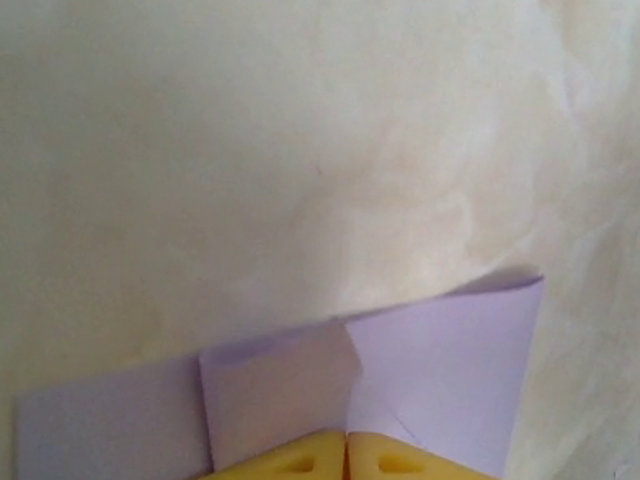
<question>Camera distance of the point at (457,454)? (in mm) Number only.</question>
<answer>121</answer>
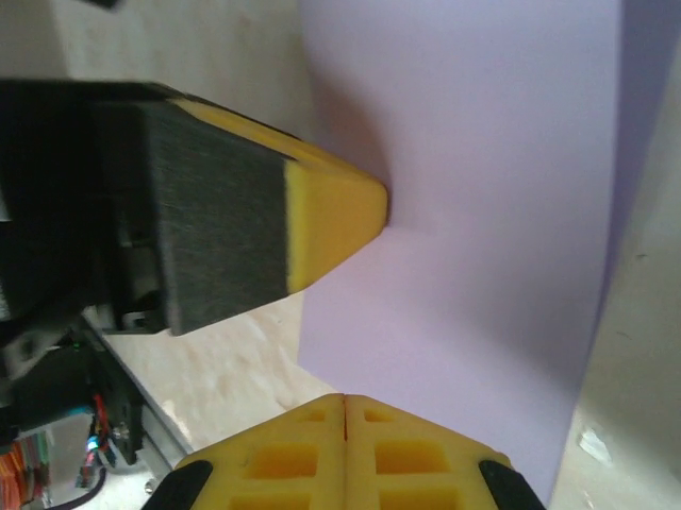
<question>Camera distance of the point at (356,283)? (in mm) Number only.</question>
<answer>145</answer>
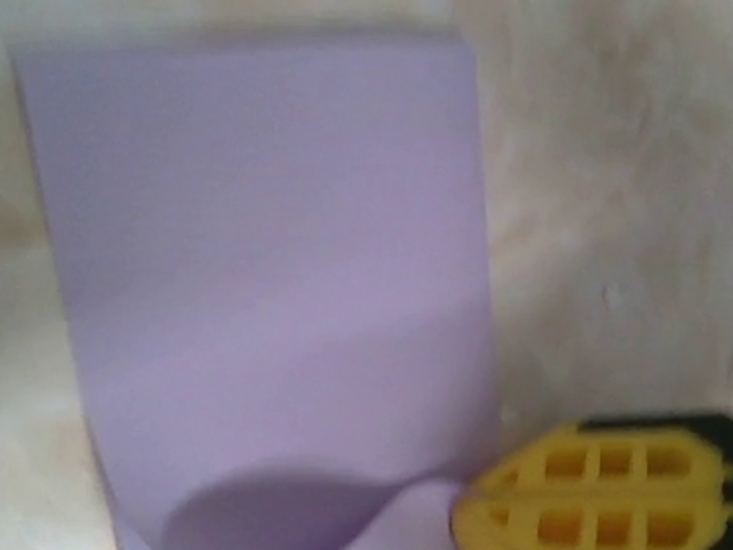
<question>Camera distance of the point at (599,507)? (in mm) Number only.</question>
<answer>165</answer>
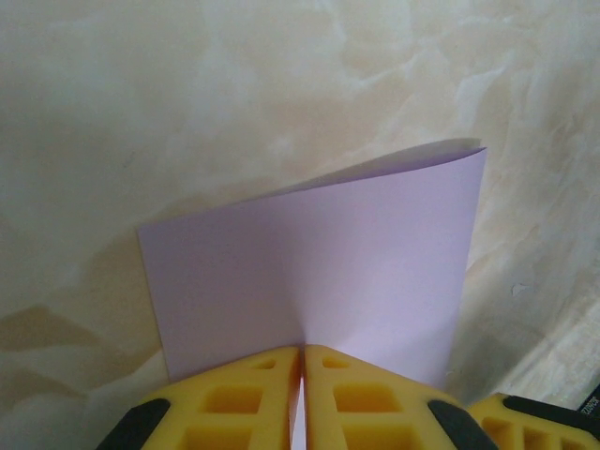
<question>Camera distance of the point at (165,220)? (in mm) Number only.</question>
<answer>62</answer>
